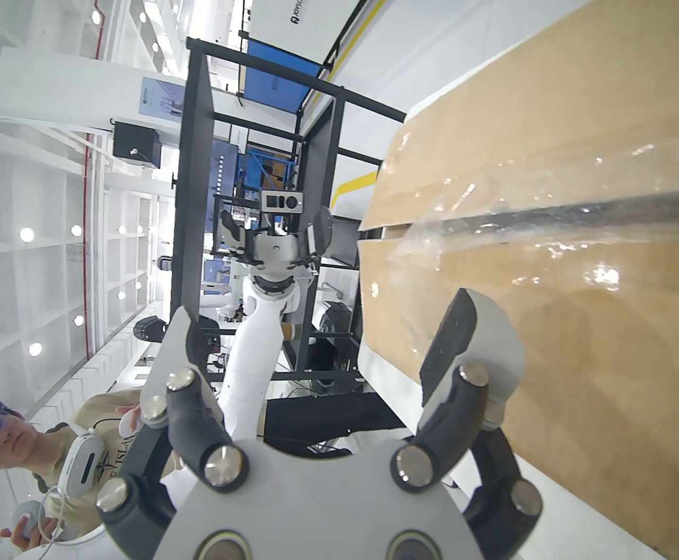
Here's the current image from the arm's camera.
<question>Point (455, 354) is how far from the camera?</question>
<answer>The distance from the camera to point (455, 354) is 80 millimeters.</answer>
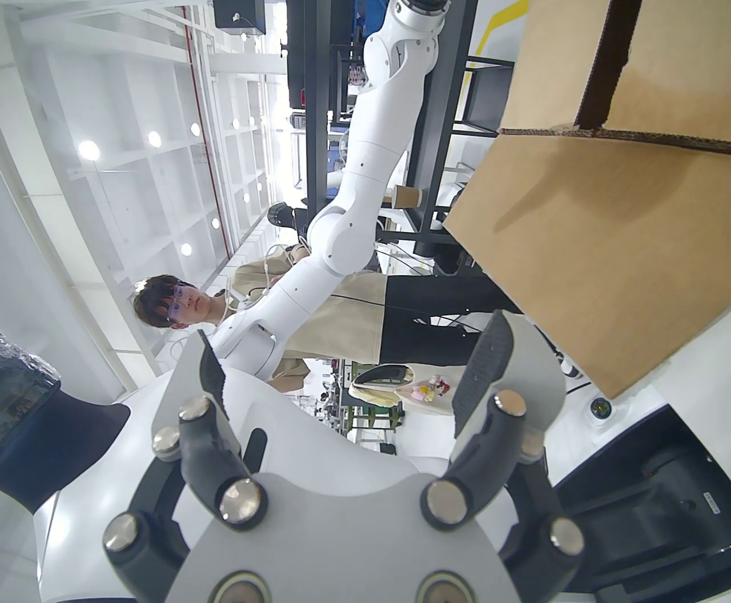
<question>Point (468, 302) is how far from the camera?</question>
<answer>The distance from the camera to point (468, 302) is 1102 millimeters.</answer>
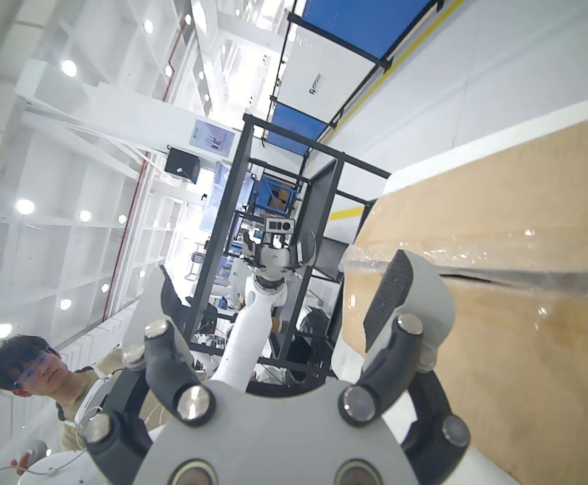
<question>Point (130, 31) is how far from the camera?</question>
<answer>The distance from the camera to point (130, 31) is 3092 millimeters.</answer>
